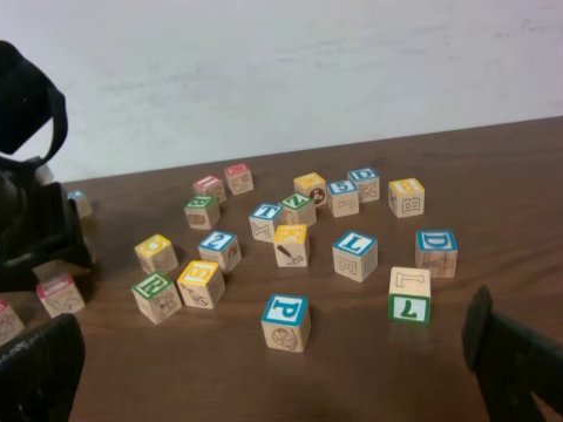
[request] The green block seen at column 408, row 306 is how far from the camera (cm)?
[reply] 28.9 cm
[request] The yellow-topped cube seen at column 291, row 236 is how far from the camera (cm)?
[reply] 36.7 cm
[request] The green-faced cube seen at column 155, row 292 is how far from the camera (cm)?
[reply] 32.9 cm
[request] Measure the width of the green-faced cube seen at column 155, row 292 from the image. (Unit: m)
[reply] 0.036 m
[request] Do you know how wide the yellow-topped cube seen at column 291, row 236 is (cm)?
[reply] 3.2 cm
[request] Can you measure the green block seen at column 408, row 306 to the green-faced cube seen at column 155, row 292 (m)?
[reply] 0.209 m
